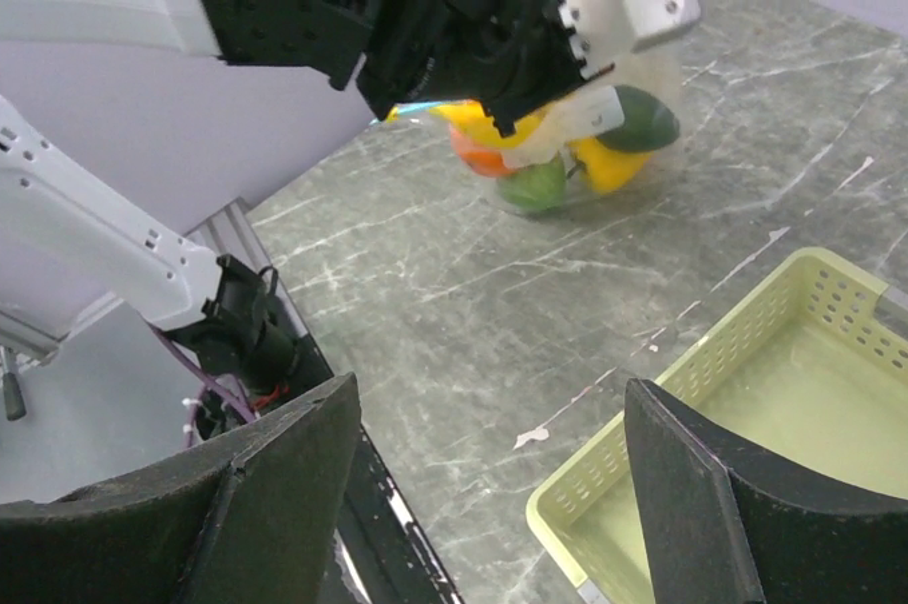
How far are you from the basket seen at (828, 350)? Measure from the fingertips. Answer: Looks like 41.7 cm.
